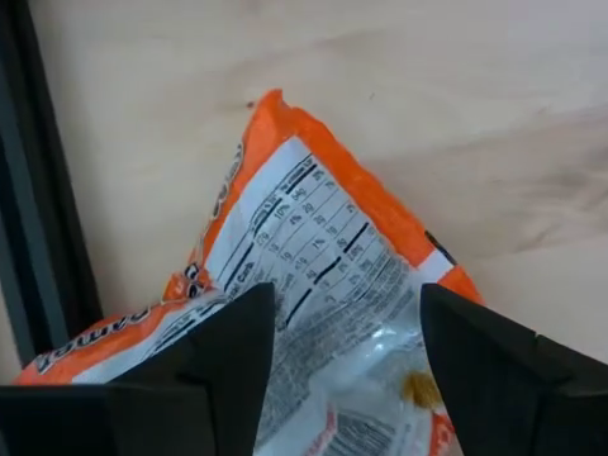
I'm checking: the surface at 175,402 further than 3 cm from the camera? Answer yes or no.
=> yes
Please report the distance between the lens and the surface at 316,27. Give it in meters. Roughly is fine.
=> The surface at 316,27 sits about 0.17 m away.
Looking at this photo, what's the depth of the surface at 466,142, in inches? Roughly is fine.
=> The depth is 7 in.
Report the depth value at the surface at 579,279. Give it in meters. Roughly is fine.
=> It's roughly 0.16 m from the lens.
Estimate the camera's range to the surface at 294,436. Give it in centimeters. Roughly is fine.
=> 12 cm, roughly.
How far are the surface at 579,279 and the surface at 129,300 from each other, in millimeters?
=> I'd say 186 mm.
